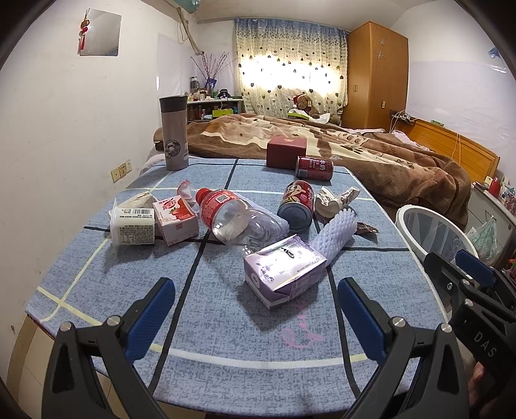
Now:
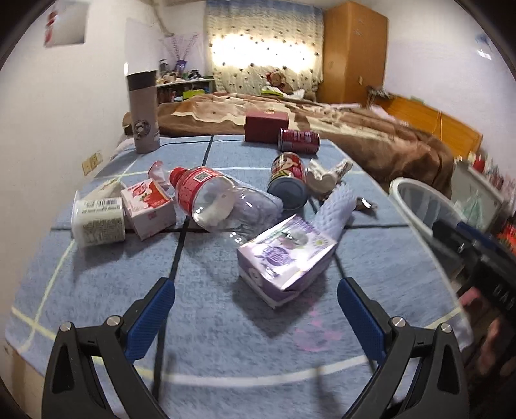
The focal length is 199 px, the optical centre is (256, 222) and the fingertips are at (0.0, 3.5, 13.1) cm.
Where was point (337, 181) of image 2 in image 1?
[341, 208]
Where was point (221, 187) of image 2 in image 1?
[238, 208]
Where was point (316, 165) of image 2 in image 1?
[326, 192]
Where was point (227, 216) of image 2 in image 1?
[241, 233]
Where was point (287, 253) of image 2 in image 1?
[283, 264]
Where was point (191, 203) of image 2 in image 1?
[212, 219]
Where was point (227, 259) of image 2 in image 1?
[237, 267]
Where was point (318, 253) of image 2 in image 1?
[308, 266]
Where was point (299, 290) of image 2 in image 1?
[290, 295]
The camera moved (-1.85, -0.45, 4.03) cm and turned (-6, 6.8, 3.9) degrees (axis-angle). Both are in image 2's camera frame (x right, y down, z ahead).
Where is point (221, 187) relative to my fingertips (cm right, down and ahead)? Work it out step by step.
Match in image 1: (238, 208)
Lens distortion: small
Without the rotation = (238, 208) rotated by (6, -6.8, -3.9) degrees = (212, 188)
Shift in x = 212 - 221 = -9 px, too small to triangulate
Estimated depth ≈ 18.5 cm
Right of the camera = (x - centre x) × depth / focal length = (221 - 256) × 18.5 / 199 = -3.3 cm
Down from the camera = (y - centre y) × depth / focal length = (187 - 222) × 18.5 / 199 = -3.3 cm
Offset = (right, down, depth) - fingertips = (-3.3, -3.3, 18.5) - (0.0, 3.5, 13.1) = (-3.3, -6.8, 5.4) cm
If I closed now, would that point be between the fingertips? no
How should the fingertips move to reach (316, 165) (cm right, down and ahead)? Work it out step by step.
Match in image 1: (326, 192)
Lens distortion: small
Without the rotation = (326, 192) rotated by (6, -6.8, -3.9) degrees = (299, 168)
Shift in x = 299 - 316 = -17 px
Pixels from centre = 299 - 256 = 43 px
Depth = (focal length × move right - pixels from centre × move ahead) / shift = (199 × (-1.85) - 43 × 4.03) / (-17) = (-368.15 - 173.29) / (-17) = -541.44 / (-17) = 31.8 cm
Right of the camera ≈ 10.3 cm
Down from the camera ≈ -9.8 cm
Offset = (right, down, depth) - fingertips = (10.3, -9.8, 31.8) - (0.0, 3.5, 13.1) = (10.3, -13.3, 18.7) cm
If I closed now, would that point be between the fingertips? no
